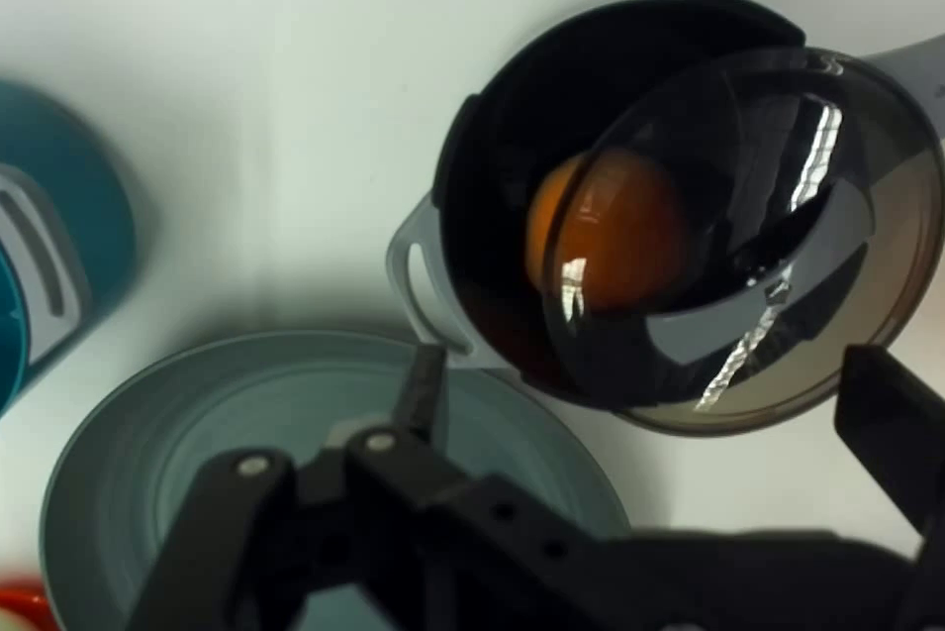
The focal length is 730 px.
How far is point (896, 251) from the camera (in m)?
0.19
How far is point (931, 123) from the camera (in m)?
0.17
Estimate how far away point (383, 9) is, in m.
0.25
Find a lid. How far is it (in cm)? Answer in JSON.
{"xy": [745, 228], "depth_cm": 18.6}
